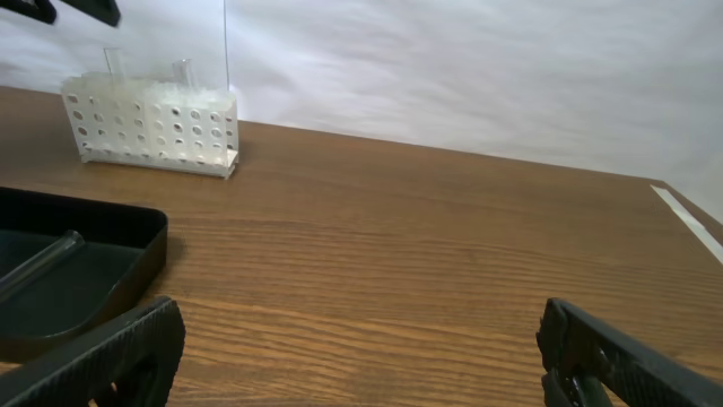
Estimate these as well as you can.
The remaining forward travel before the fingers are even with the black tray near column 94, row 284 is 0.130 metres.
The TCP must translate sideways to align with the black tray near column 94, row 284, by 0.225 metres left.
